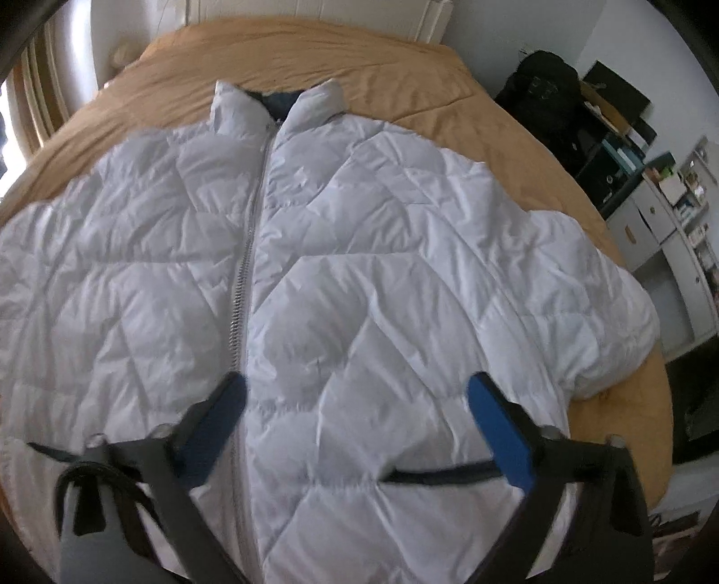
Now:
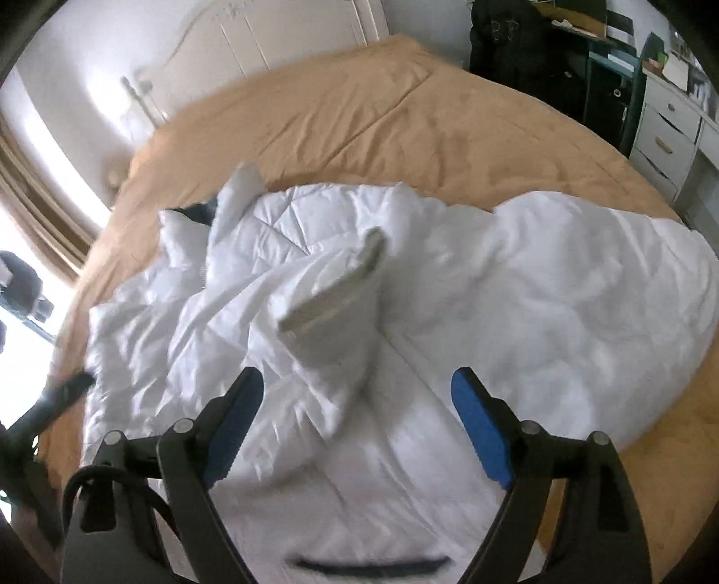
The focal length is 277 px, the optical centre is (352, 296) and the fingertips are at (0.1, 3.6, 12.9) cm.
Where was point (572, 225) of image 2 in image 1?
[580, 242]
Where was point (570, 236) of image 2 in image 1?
[578, 248]
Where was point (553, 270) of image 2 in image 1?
[567, 262]
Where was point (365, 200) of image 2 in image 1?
[456, 160]
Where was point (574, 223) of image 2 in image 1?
[582, 242]
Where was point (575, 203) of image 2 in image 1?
[583, 231]
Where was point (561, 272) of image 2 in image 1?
[571, 266]
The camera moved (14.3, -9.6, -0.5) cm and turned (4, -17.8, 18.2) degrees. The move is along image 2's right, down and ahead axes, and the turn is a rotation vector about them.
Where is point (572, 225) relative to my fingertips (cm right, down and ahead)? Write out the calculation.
In image 1: (580, 242)
Lens distortion: too large to triangulate
Depth ≈ 17.8 cm
Right of the camera ≈ 19.2 cm
Down from the camera ≈ -6.2 cm
Offset = (right, down, depth) - fingertips = (19.2, -6.2, 17.8) - (0.1, 3.6, 12.9) = (19.1, -9.8, 4.9) cm
Is that point where the fingertips would close? no
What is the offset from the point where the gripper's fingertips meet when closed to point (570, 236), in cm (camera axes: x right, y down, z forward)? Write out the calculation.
In image 1: (578, 248)
Lens distortion: too large to triangulate
Depth ≈ 17.5 cm
Right of the camera ≈ 18.3 cm
Down from the camera ≈ -5.1 cm
Offset = (right, down, depth) - fingertips = (18.3, -5.1, 17.5) - (0.1, 3.6, 12.9) = (18.2, -8.7, 4.6) cm
Is that point where the fingertips would close? no
